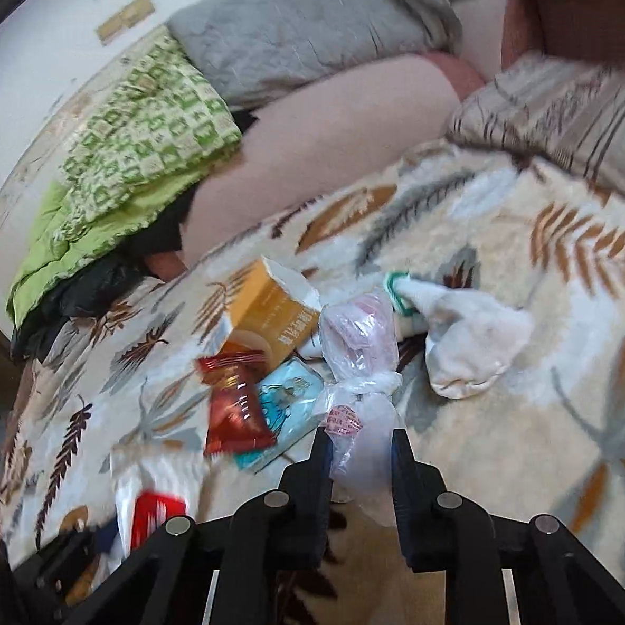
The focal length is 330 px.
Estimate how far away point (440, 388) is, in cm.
17.0
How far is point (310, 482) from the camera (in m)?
0.087
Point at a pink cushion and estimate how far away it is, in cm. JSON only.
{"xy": [321, 142], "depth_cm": 47.7}
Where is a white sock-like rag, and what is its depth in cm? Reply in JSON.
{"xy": [469, 342], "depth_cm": 15.8}
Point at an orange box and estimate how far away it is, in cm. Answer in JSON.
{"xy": [273, 316], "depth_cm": 20.0}
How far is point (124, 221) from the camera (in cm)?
46.4
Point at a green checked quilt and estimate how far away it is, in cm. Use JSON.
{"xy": [141, 146], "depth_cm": 40.3}
